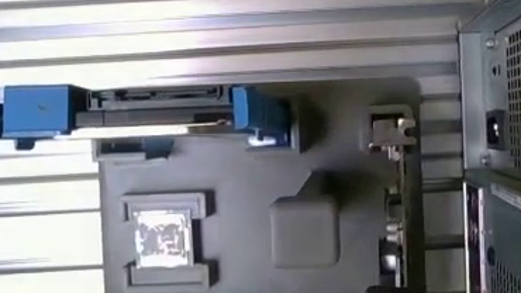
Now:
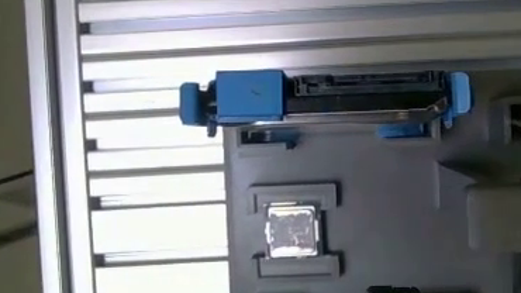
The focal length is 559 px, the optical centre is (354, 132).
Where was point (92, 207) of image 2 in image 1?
out of view
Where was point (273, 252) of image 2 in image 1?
[143, 261]
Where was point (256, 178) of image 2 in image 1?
[129, 186]
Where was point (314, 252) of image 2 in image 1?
[185, 261]
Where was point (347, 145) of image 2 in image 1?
[219, 154]
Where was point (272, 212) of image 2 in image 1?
[141, 220]
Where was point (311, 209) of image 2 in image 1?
[181, 218]
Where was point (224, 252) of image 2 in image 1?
[99, 261]
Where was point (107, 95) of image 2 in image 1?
out of view
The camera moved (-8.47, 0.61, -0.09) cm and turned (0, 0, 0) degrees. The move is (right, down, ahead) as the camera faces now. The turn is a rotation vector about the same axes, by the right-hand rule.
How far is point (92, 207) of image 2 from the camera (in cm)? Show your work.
In image 1: out of view, so can't triangulate
Depth ~ 38.0 cm
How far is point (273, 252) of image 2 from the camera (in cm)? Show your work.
In image 1: (143, 261)
Lens distortion: small
Without the rotation = (143, 261) rotated by (0, 0, 0) degrees = (143, 261)
Disparity in x = 143 - 273 = -130 px
Pixels from centre = 143 - 354 = -211 px
Depth = (focal length * move right - pixels from centre * move ahead) / disparity = (559 * (-8.47) - (-211) * (-0.09)) / (-130) = (-4734.73 - 18.99) / (-130) = -4753.72 / (-130) = 36.6 cm
